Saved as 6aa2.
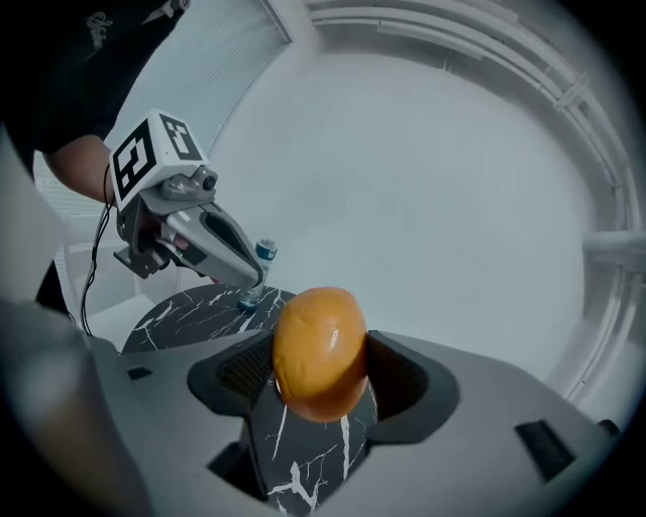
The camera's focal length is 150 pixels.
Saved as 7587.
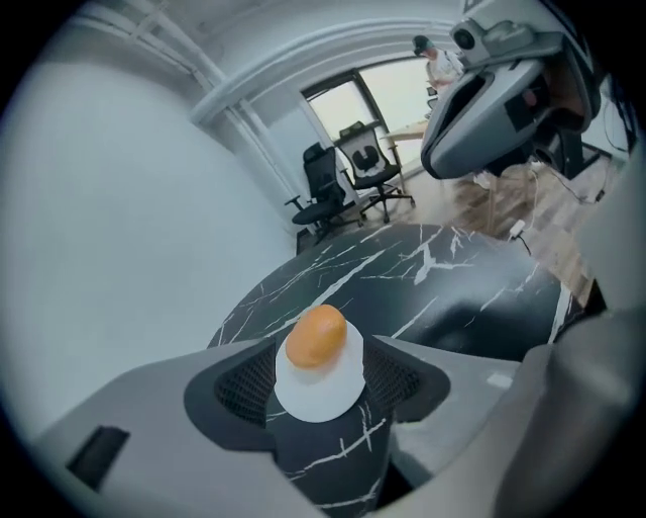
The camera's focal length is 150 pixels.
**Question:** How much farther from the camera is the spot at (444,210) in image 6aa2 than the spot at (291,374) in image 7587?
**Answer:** 43.5 centimeters

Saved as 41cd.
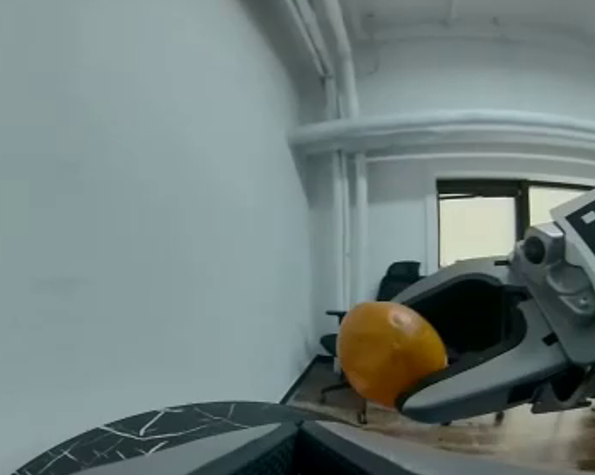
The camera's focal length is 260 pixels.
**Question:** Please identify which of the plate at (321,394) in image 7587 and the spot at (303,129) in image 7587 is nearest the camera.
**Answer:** The plate at (321,394) in image 7587

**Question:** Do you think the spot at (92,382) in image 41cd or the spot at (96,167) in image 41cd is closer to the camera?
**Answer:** The spot at (92,382) in image 41cd

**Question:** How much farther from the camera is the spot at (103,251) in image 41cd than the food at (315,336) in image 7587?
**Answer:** 45.2 centimeters

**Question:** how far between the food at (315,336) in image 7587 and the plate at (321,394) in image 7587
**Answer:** 8.5 centimeters

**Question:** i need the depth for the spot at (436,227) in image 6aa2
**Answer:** 65.1 centimeters

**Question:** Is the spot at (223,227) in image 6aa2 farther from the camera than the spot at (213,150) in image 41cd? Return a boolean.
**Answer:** False

